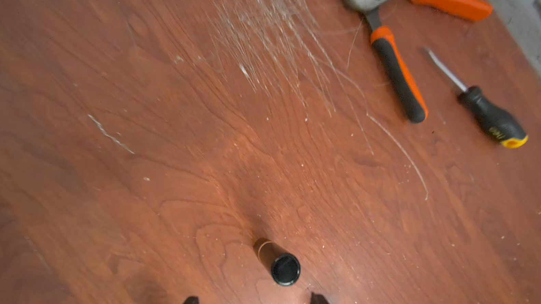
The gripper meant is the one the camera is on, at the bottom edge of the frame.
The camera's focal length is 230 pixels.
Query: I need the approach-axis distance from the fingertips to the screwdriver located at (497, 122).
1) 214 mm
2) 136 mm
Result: 1
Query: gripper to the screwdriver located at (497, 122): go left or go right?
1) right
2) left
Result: 1
